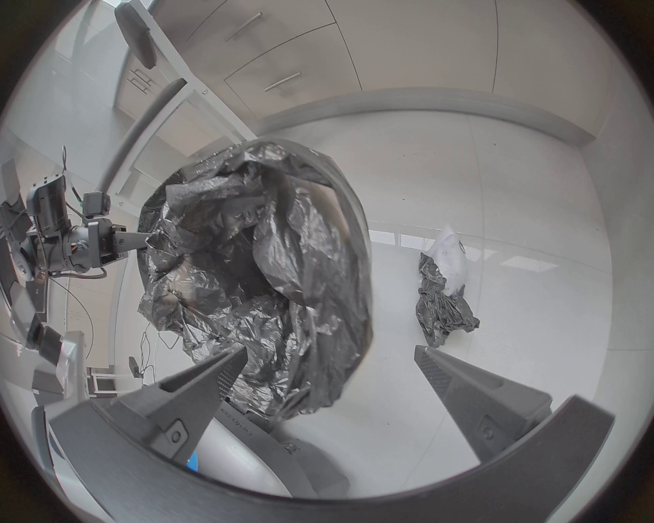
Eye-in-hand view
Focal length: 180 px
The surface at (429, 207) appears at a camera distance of 35.4 cm.
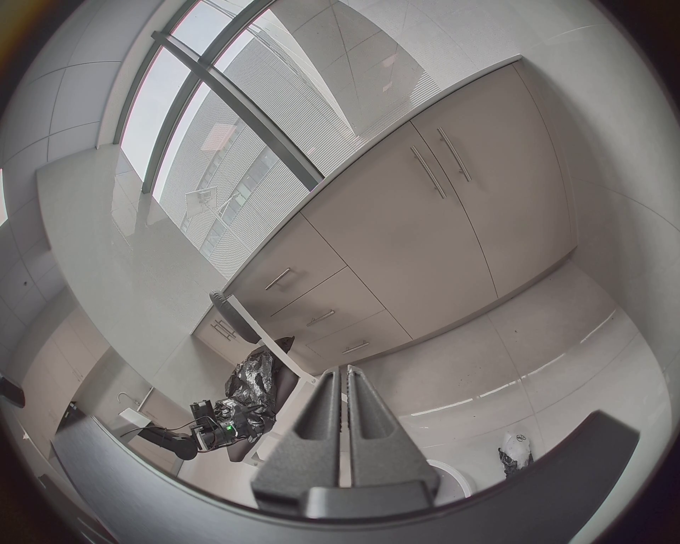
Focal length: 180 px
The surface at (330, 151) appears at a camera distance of 82.8 cm.
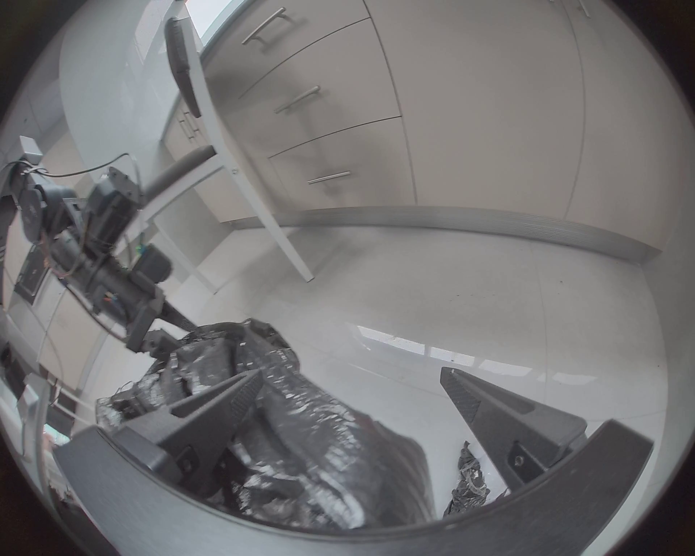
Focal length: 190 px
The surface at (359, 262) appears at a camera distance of 55.0 cm.
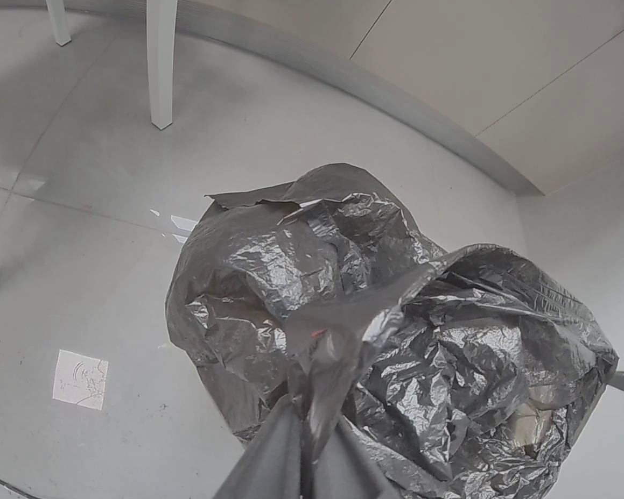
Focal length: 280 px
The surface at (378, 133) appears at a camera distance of 62.8 cm.
